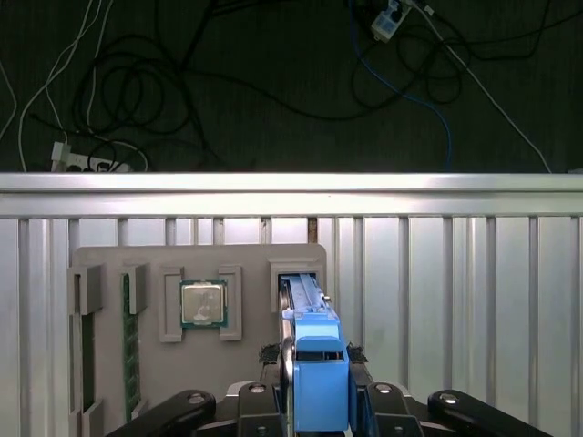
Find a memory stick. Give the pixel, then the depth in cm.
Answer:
(128, 338), 27.0 cm

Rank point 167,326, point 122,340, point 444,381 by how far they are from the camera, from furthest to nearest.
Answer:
point 444,381 > point 167,326 > point 122,340

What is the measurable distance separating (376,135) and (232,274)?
953 mm

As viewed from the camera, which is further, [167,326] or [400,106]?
[400,106]

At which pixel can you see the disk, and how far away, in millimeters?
(318, 369), 131 millimeters

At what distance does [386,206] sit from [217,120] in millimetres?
893

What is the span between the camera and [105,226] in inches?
11.56

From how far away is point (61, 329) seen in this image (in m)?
0.292

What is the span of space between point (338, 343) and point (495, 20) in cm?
138.3

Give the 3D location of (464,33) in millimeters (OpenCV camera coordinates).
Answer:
(554, -609, 1144)

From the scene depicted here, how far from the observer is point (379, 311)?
0.309m

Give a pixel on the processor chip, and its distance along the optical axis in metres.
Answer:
[202, 303], 0.279 metres

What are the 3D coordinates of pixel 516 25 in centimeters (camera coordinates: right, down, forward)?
(73.0, -63.9, 115.4)

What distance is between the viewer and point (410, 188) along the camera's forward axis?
0.309 metres

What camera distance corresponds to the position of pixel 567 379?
31.9cm

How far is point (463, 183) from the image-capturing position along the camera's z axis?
1.022 feet

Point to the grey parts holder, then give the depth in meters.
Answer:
(247,264), 0.294 meters

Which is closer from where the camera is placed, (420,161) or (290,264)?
(290,264)

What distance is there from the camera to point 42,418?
0.291 meters

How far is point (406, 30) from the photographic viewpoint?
113.3 cm

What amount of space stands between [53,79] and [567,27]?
5.367 ft
